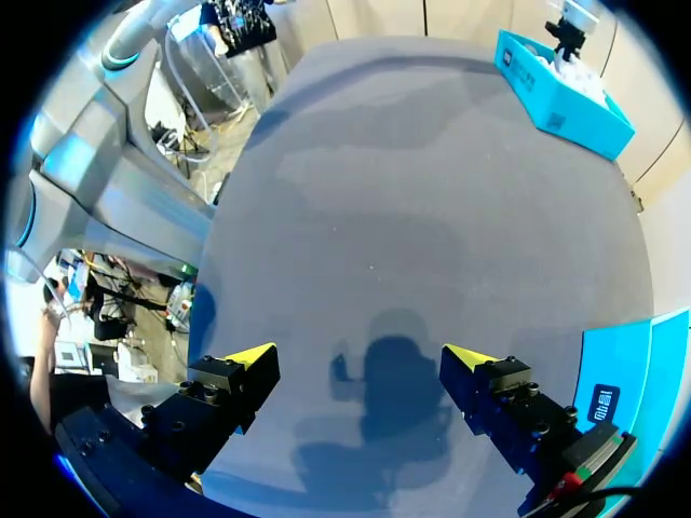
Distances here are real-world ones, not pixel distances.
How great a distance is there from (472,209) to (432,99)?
0.28m

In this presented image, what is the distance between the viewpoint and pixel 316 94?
428 millimetres

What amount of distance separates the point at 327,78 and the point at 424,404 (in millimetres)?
722

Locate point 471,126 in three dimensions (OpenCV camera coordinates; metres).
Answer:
(0.207, -0.258, 0.329)

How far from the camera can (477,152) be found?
1.019ft

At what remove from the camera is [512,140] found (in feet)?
1.01

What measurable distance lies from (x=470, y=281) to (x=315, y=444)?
0.30m

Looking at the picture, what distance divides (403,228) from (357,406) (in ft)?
0.78

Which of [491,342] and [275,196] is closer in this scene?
[491,342]

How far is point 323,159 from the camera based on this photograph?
0.35 meters

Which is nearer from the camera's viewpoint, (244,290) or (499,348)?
(499,348)

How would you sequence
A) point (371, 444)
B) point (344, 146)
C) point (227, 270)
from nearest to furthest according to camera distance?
point (371, 444)
point (227, 270)
point (344, 146)

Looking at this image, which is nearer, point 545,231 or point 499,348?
point 499,348

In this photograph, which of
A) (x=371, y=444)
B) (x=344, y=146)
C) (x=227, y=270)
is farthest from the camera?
(x=344, y=146)

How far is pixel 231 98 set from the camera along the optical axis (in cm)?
167.3

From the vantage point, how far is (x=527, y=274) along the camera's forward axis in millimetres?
248

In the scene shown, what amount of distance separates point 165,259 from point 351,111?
2.264 ft

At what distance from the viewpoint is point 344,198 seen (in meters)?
0.32

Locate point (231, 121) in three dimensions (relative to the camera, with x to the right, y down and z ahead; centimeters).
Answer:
(-137.6, -154.1, 178.2)

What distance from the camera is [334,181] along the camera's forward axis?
1.103ft

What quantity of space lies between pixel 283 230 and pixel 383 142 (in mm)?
220

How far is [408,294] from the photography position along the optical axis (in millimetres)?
271

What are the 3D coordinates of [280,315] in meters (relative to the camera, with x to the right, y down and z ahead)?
(-0.109, 0.069, 0.291)
